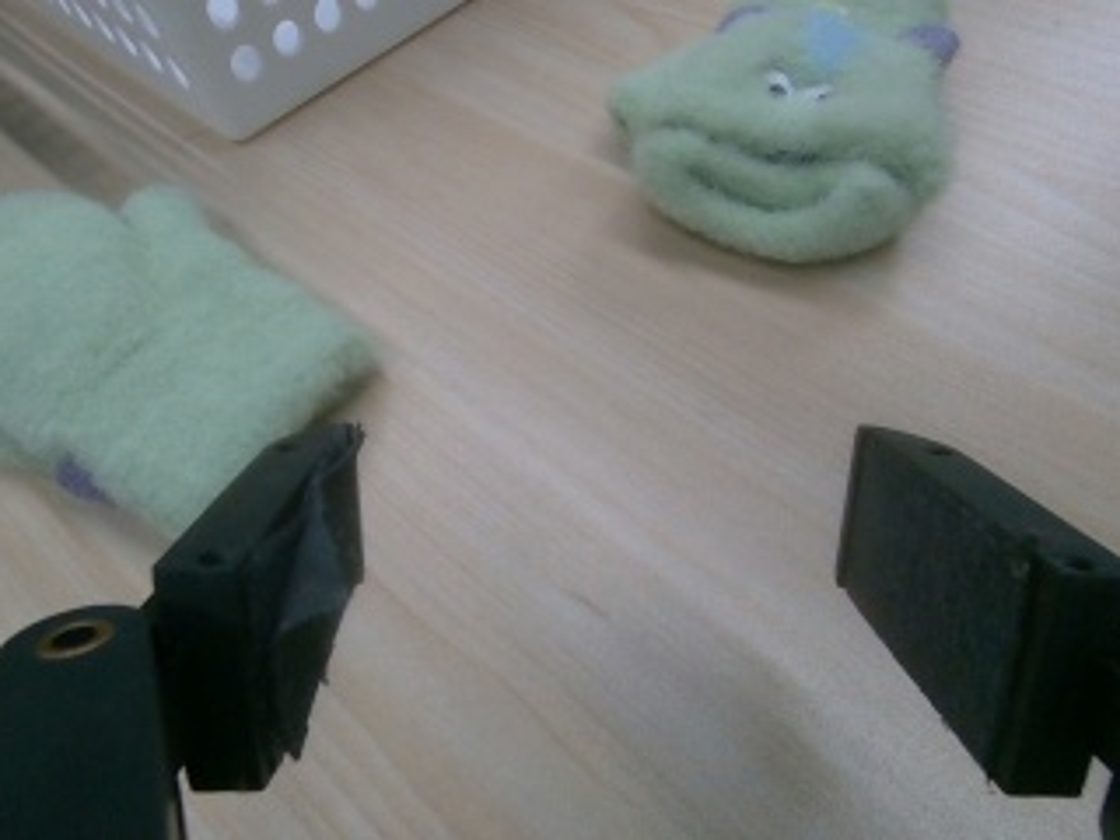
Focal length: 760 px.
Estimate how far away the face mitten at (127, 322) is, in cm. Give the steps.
Real span ≈ 6.9 cm
Edges: (20, 464), (204, 221)
Span in the image = √((204 - 20)² + (464 - 221)²) = 305 px
Distance from the camera = focal length × real span / span in the image = 760 × 6.9 / 305 = 17.2 cm
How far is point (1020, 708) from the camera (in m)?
0.07
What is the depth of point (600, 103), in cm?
22.4
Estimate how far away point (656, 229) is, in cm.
19.3
